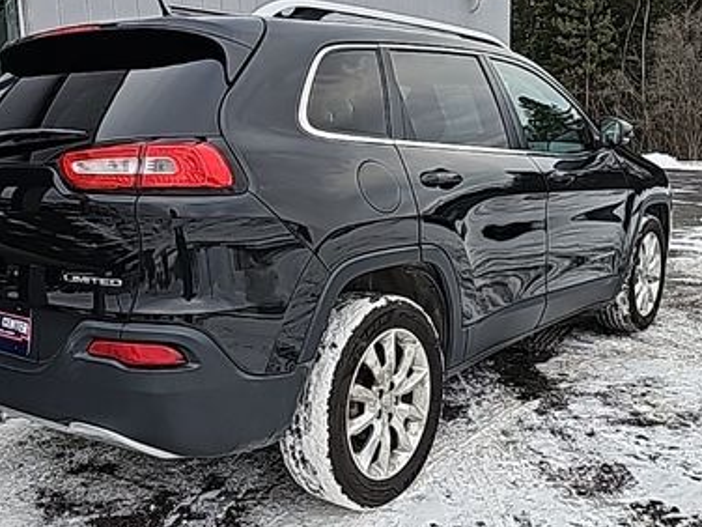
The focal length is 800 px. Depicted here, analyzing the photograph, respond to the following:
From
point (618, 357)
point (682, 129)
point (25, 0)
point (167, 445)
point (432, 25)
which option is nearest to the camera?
point (167, 445)

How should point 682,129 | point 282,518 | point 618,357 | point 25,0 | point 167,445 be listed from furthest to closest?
1. point 682,129
2. point 25,0
3. point 618,357
4. point 282,518
5. point 167,445

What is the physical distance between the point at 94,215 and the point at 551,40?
2754 centimetres

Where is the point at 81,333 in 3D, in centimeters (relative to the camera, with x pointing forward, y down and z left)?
(228, 20, 77)

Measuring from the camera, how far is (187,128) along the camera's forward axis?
230cm

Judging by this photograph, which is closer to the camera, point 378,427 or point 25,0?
point 378,427

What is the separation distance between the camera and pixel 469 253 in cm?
315

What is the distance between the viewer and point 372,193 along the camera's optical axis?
2686 mm

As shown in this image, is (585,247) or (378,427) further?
(585,247)

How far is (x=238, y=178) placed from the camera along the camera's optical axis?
2294 millimetres

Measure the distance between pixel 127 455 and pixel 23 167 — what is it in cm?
135

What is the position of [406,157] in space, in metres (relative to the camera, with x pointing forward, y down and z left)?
(2.88, -0.38, -0.20)

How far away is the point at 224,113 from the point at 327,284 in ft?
2.00

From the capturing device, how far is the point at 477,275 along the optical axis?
321 cm

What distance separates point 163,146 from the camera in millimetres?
2250

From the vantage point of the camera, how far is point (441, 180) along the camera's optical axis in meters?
3.02

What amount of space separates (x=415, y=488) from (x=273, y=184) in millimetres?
1285

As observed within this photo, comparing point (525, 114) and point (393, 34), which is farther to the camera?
point (525, 114)

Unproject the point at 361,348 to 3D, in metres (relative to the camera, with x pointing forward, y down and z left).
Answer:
(2.67, 0.28, -0.03)

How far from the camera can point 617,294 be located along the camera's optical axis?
458 cm

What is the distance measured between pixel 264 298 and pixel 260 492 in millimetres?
932

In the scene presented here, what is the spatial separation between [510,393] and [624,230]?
1.23m

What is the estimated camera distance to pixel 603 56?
27.0 meters
